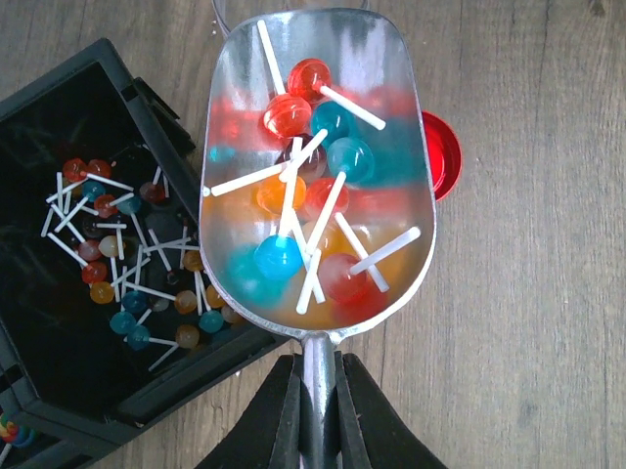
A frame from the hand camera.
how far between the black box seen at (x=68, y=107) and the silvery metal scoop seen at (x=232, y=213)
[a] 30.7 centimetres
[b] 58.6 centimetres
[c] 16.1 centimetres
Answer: c
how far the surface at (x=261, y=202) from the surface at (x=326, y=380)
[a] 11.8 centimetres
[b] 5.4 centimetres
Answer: b
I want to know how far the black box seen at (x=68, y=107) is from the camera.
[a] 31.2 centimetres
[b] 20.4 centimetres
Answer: b
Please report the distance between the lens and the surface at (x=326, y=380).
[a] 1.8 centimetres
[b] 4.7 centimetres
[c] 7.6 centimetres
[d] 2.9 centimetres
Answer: c
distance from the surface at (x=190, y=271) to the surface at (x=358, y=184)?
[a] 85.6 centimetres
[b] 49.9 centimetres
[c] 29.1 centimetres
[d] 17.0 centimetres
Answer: d
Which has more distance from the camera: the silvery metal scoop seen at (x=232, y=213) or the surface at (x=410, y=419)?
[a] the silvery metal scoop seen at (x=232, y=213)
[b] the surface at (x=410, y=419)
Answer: b
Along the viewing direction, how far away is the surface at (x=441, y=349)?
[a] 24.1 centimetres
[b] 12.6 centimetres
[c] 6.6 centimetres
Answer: a
